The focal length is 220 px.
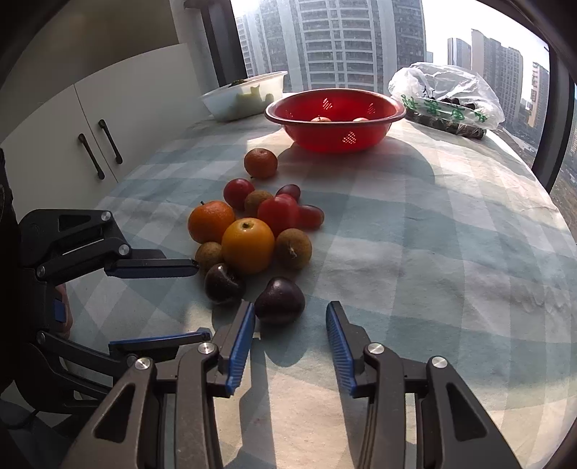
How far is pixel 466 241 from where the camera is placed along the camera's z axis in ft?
0.467

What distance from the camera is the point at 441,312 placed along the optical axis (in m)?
0.113

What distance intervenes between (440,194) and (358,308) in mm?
157

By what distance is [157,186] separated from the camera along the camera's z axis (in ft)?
0.913

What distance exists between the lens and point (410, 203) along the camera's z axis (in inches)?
7.04

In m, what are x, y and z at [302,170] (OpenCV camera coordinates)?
(0.015, -0.090, 0.238)

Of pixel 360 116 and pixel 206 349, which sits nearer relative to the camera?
pixel 206 349

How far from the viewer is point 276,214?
0.156 m

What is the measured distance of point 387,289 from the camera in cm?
13.2

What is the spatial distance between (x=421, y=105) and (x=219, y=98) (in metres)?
0.406

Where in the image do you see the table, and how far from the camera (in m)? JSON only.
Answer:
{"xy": [433, 253], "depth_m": 0.142}

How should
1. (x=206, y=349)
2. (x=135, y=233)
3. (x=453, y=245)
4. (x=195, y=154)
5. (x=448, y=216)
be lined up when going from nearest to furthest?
(x=206, y=349) → (x=453, y=245) → (x=448, y=216) → (x=135, y=233) → (x=195, y=154)

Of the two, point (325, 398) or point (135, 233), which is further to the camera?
point (135, 233)

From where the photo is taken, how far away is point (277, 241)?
145mm

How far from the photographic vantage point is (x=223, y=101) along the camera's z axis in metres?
0.383

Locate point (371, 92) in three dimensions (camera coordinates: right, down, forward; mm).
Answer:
(134, -259, 276)

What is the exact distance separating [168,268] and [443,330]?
171 mm

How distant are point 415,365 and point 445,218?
0.151 m
